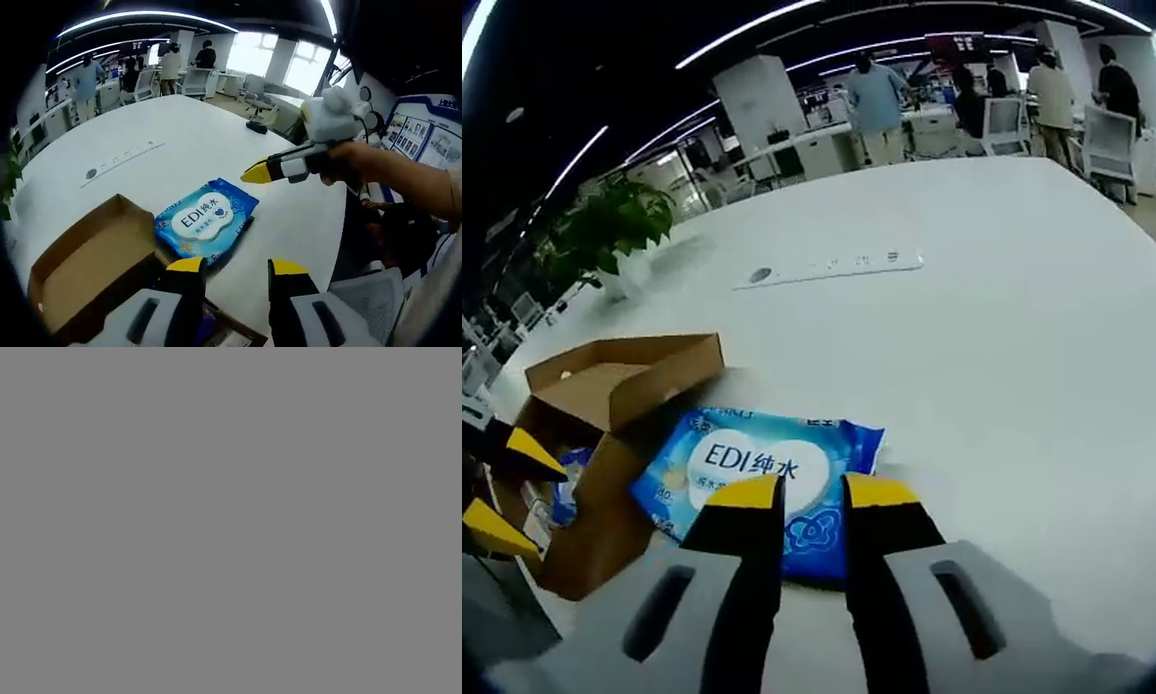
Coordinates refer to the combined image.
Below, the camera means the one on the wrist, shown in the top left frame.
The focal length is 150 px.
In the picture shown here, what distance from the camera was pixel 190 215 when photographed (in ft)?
0.760

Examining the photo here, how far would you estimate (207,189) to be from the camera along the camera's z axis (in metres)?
0.283

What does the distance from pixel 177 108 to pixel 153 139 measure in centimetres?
33.6

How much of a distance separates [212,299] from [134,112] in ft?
2.710

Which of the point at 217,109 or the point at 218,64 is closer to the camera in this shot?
the point at 217,109

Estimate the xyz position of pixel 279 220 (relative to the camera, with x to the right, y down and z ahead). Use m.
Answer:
(0.088, 0.069, 0.316)

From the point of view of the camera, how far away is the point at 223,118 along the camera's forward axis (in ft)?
2.144

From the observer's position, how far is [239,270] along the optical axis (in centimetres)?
22.6

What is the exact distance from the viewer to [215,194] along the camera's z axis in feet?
0.920

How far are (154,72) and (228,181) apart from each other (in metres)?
2.598

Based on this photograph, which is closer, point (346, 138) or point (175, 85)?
point (346, 138)

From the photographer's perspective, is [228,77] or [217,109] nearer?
[217,109]

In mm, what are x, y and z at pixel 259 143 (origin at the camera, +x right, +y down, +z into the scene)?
(78, -169, 544)

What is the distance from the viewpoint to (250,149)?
1.630ft

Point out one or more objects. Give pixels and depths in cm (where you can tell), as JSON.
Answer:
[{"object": "white table", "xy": [180, 129], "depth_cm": 49.7}, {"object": "white power strip", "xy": [123, 160], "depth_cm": 32.7}, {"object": "brown shoe box", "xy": [86, 265]}]

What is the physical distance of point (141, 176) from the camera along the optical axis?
1.009 ft

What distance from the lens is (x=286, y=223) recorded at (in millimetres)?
316

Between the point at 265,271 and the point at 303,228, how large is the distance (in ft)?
0.471
